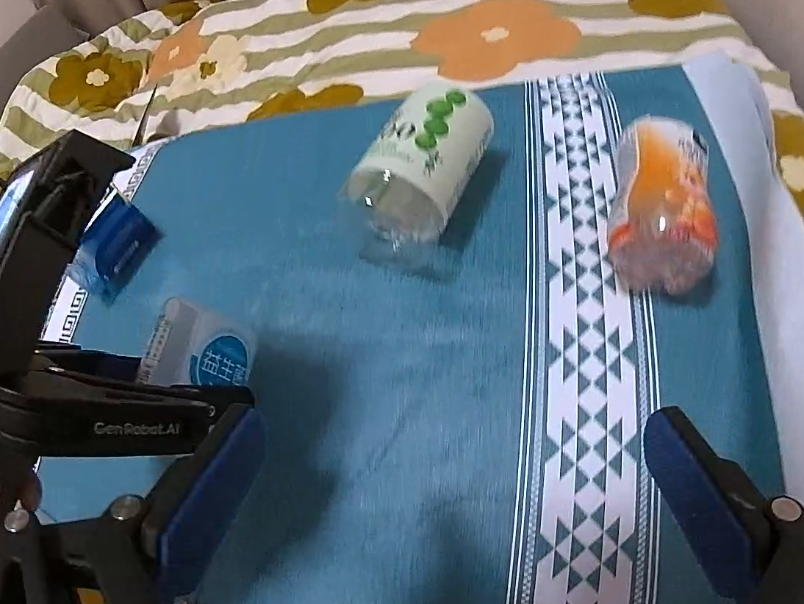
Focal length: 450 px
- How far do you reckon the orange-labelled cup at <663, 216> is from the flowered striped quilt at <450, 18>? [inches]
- 29.0 in
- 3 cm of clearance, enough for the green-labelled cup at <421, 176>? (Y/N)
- N
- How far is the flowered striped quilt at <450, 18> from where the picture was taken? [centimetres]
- 75.4 cm
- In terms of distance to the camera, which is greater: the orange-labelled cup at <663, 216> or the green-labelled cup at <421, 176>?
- The green-labelled cup
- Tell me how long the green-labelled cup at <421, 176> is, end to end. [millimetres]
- 104 mm
